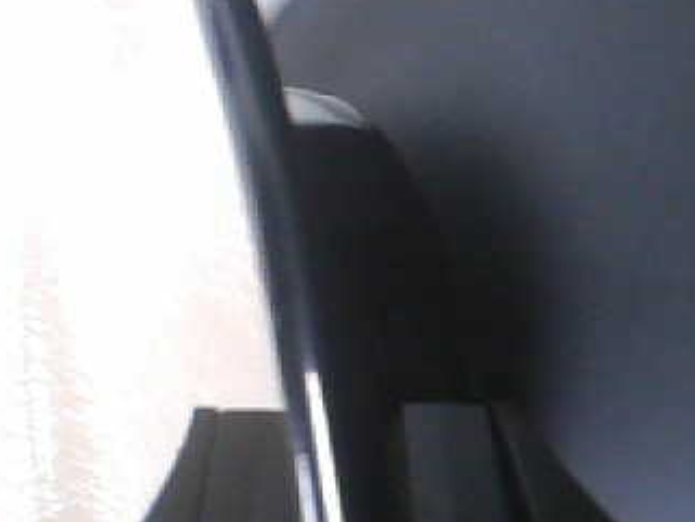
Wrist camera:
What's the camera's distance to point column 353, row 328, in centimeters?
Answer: about 10.2 centimeters
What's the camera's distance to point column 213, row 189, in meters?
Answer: about 0.197 meters
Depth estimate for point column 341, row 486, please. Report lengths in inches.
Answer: about 3.6 inches
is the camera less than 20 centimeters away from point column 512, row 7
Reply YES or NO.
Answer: NO
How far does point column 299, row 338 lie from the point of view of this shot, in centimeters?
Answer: about 10.0 centimeters
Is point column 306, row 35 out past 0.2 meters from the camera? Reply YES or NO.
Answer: YES
